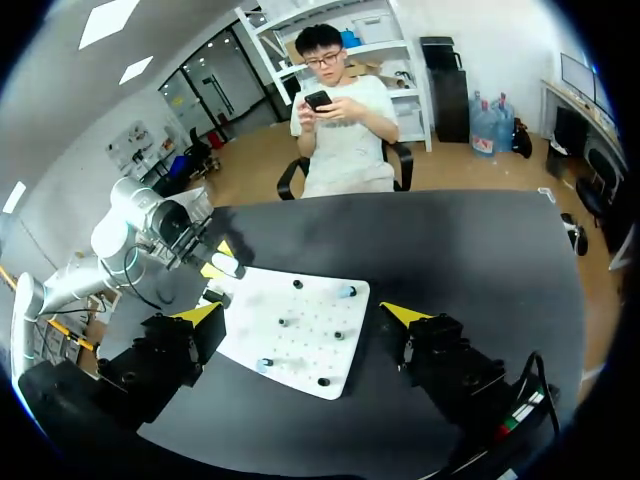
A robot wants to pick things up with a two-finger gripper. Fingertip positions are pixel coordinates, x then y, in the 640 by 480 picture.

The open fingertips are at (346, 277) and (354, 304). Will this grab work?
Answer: Yes

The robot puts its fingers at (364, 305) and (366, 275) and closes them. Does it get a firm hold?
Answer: No

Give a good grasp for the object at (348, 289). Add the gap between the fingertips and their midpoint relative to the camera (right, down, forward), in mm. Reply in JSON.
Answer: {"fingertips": [[348, 303], [349, 279]], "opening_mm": 35, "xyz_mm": [53, 76, 266]}

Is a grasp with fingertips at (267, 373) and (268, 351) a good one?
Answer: Yes

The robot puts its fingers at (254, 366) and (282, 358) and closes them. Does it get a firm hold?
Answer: No

